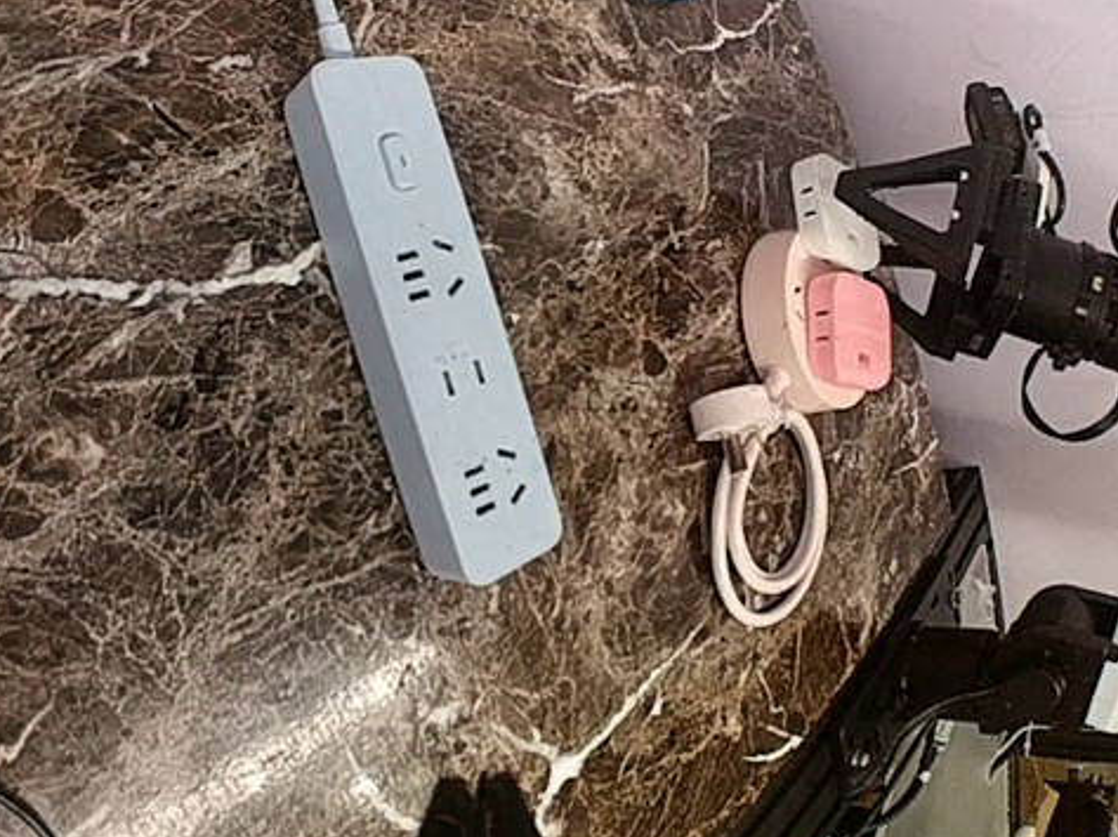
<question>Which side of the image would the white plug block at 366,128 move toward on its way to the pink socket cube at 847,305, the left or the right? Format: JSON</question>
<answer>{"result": "right"}</answer>
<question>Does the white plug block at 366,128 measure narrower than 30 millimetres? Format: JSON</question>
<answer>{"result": false}</answer>
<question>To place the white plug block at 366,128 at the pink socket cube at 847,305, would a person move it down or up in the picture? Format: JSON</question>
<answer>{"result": "down"}</answer>
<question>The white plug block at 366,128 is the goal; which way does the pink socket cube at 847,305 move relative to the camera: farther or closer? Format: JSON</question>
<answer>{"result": "closer"}</answer>
